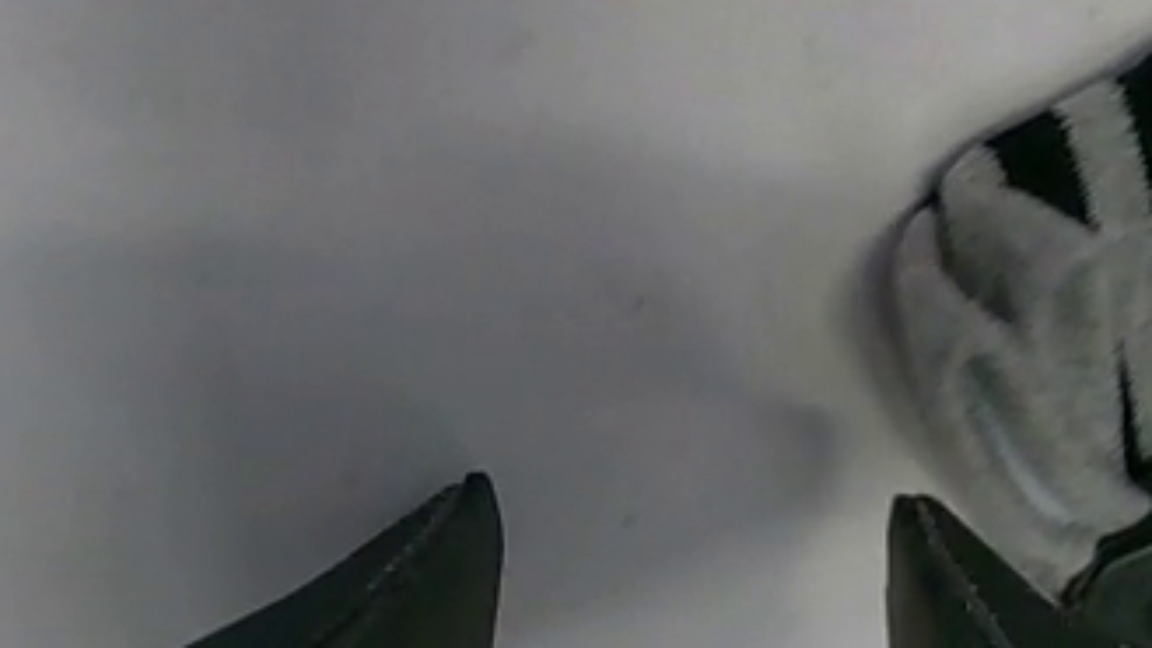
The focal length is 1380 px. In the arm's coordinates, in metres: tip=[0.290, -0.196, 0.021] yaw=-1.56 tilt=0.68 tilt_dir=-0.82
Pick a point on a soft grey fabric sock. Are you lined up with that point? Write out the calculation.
Soft grey fabric sock: at (1132, 257)
Going straight down, the gripper lands at: (632, 465)
Gap right in the picture ≈ 0.070 m
Gap up in the picture ≈ 0.015 m
Picture right, in the arm's axes = (cos(yaw), sin(yaw)) = (cos(-1.56), sin(-1.56)) = (0.011, -1.000)
Picture up, in the arm's axes = (-sin(yaw), cos(yaw)) = (1.000, 0.011)
Move = gap right × picture right + gap up × picture up = 0.070 × (0.011, -1.000) + 0.015 × (1.000, 0.011) = (0.016, -0.070) m
Goal = tip + move = (0.290, -0.196) + (0.016, -0.070) = (0.306, -0.266) m
Distance to move = √(0.016² + (-0.070)²) = 0.072 m
Lined up (within 0.02 m)? 0.072 ≥ 0.02, so no
